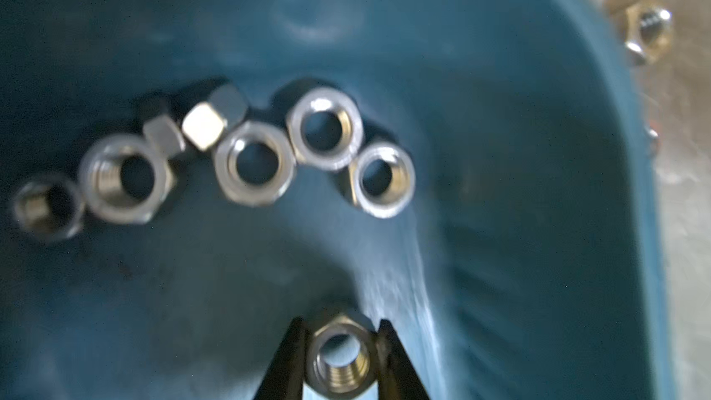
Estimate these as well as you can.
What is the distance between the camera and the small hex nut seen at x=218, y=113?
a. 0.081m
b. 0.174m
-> a.
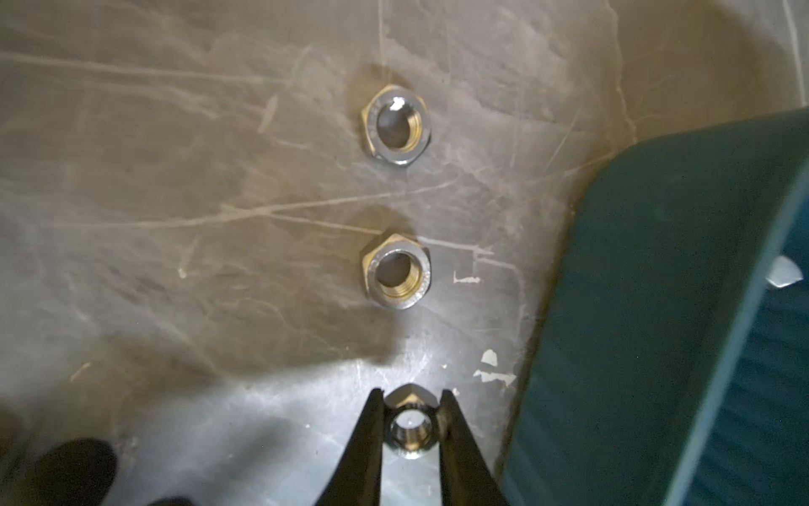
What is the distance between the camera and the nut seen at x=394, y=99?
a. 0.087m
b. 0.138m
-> a.
